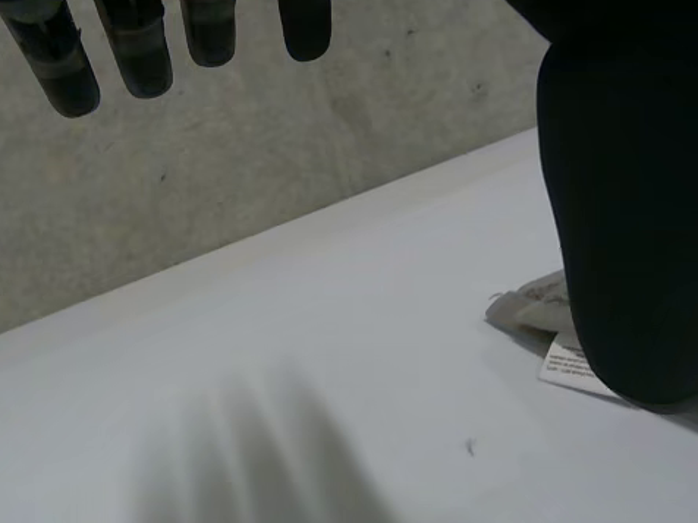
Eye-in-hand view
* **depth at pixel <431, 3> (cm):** 72.6
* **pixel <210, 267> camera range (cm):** 63.4
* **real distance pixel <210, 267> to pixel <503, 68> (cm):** 46.8
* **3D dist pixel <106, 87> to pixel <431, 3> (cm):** 40.4
